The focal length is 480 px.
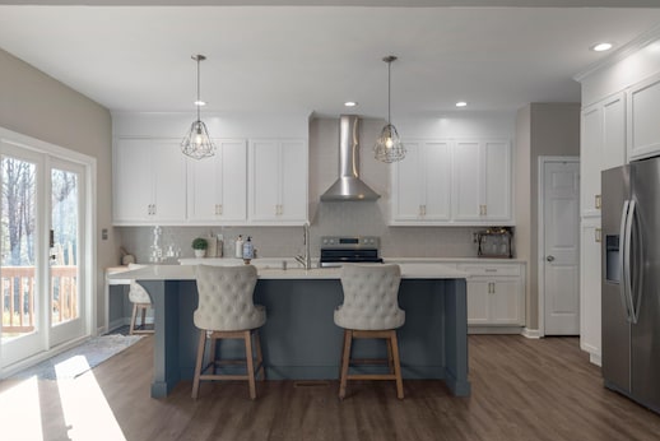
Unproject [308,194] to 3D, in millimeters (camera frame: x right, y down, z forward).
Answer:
(-265, -324, 5975)

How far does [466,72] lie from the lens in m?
4.44

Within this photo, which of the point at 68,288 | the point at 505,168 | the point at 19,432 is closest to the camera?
the point at 19,432

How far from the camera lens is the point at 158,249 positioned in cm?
617

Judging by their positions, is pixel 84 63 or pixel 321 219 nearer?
pixel 84 63

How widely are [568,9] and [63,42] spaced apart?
12.1 ft

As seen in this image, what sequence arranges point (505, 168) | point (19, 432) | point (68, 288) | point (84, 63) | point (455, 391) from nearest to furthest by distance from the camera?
point (19, 432)
point (455, 391)
point (84, 63)
point (68, 288)
point (505, 168)

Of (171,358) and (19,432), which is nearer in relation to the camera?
(19,432)

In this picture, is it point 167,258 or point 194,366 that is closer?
point 194,366

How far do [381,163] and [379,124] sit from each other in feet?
1.70

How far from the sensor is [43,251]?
14.6ft

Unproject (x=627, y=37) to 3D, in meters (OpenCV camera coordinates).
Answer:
(2.24, -1.37, 3.65)

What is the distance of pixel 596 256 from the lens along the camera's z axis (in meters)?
4.18

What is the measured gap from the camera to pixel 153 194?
19.3 ft

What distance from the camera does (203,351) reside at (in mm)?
3422

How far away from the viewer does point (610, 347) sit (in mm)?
3531

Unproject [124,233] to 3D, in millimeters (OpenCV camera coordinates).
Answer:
(-2670, 176, 6142)

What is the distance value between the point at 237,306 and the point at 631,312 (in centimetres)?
267

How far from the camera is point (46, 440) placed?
8.86 ft

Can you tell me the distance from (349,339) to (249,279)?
2.76 ft

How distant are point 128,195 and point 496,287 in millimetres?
4587

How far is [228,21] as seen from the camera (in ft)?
10.9

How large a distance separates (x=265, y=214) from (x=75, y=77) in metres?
2.48
